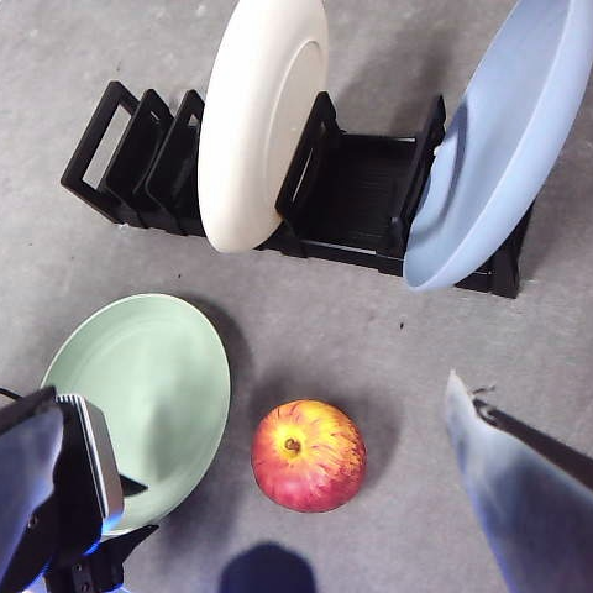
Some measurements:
Operator: Determine whether the apple @ (308, 454) is wider than 5 centimeters. Answer in JSON.
Robot: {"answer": true}
Operator: ok so the apple @ (308, 454) and the plate rack @ (349, 199), which one is further away from the camera in this shot
Answer in JSON.
Robot: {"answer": "plate rack"}
Operator: please estimate depth for the green plate @ (141, 389)
I need it in centimetres. Answer in JSON.
Robot: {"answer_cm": 49.4}
